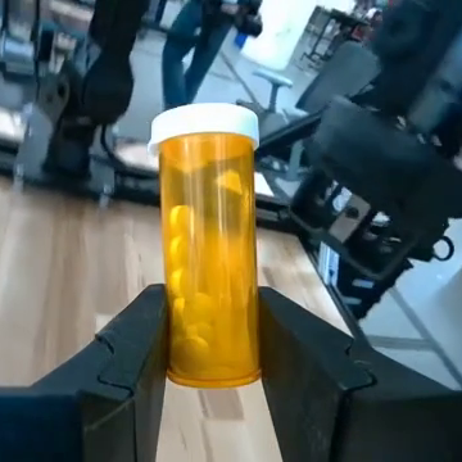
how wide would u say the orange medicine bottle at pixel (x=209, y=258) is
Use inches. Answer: 0.9 in.
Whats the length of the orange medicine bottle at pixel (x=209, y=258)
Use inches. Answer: 2.5 in.
